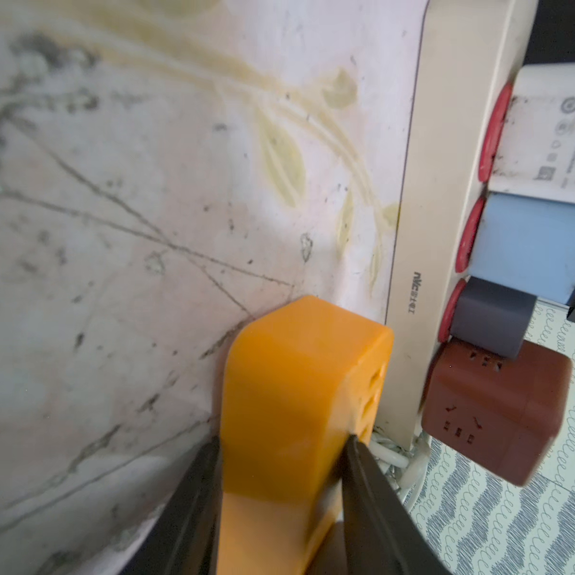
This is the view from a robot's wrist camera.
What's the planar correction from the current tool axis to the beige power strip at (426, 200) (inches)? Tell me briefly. Move 2.6in right and 2.0in up.
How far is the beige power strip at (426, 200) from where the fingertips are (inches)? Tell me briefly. 4.7in away.
